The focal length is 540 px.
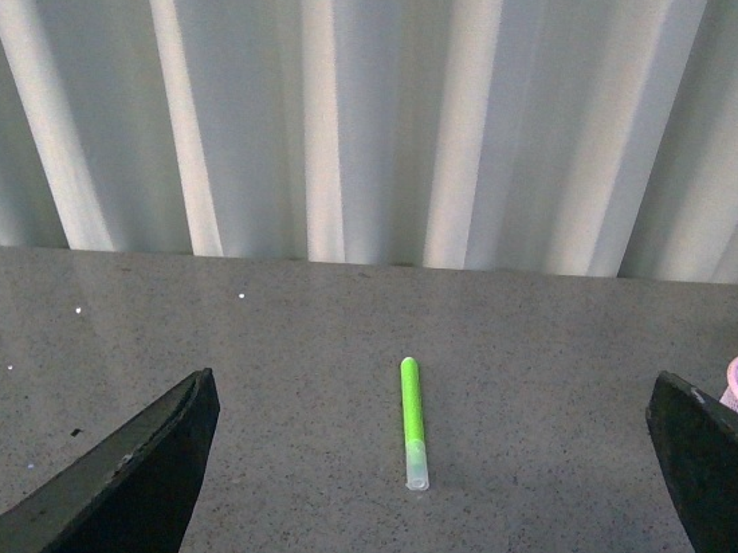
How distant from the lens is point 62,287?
0.607 meters

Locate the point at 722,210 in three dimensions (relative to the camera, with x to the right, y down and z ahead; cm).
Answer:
(40.9, -7.7, 60.7)

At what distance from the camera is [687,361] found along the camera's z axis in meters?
0.529

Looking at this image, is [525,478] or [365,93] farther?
[365,93]

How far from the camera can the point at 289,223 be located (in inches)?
27.14

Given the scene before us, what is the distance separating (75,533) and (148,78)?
61.8cm

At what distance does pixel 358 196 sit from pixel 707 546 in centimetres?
56.1

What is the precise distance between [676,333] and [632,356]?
0.079 metres

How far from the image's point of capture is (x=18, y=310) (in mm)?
568

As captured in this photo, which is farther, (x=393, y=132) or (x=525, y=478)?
(x=393, y=132)

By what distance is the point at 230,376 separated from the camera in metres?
0.489

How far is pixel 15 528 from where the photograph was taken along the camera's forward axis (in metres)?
0.062

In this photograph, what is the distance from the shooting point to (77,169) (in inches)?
24.42

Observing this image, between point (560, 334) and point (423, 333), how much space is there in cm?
14.6

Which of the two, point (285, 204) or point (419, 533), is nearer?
point (419, 533)

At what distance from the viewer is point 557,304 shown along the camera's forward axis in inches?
24.05

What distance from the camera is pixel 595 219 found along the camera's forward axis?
624 millimetres

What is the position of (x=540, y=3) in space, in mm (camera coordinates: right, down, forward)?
(169, -269, 522)

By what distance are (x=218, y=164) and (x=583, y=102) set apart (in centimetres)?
41.4

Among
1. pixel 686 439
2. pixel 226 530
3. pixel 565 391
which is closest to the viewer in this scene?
pixel 686 439

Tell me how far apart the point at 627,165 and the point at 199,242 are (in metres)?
0.510

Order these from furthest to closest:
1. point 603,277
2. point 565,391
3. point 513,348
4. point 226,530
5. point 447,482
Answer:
point 603,277 → point 513,348 → point 565,391 → point 447,482 → point 226,530

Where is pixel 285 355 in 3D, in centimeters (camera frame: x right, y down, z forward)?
(-8.1, 7.6, 51.7)
